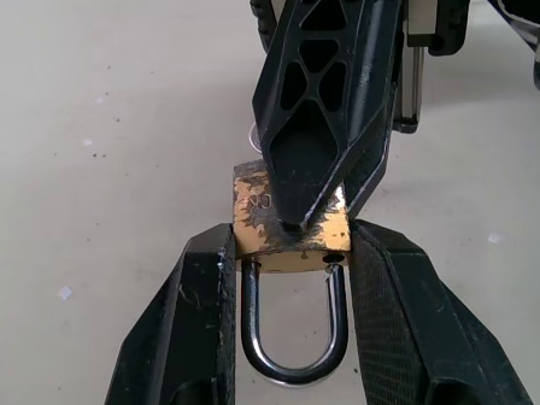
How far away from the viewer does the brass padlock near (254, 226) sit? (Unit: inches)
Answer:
The brass padlock near (254, 226) sits about 3.7in away.
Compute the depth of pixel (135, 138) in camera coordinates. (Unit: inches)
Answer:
Somewhere near 9.9in.
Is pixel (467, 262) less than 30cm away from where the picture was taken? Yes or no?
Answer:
yes
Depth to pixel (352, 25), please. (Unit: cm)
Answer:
The camera is 9.9cm from pixel (352, 25).
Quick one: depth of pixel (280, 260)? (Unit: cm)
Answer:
The camera is 9.3cm from pixel (280, 260).
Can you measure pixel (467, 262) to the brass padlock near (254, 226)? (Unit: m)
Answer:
About 0.146m, straight-line.
